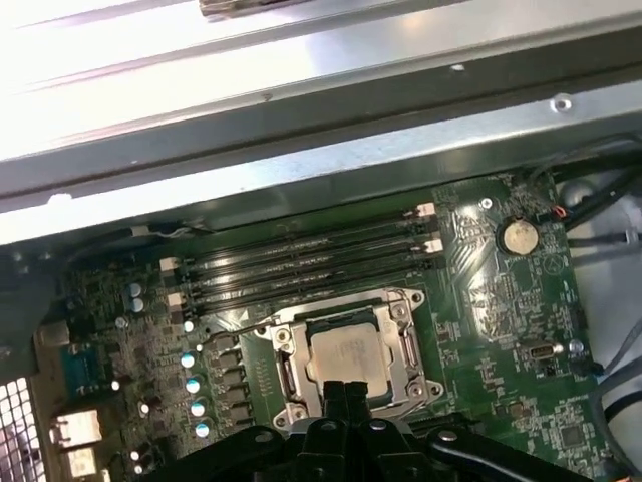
What's the depth to point 129,109?
(1) 26.4cm
(2) 53.1cm
(3) 13.2cm
(4) 6.5cm
1
Which one is less deep in the scene, point 557,32 or point 571,73?
(1) point 557,32
(2) point 571,73
2
Farther one, point 361,72 or point 257,464?
(1) point 361,72
(2) point 257,464
1
What's the depth to point 491,401?
(1) 14.6cm
(2) 23.5cm
(3) 9.0cm
2
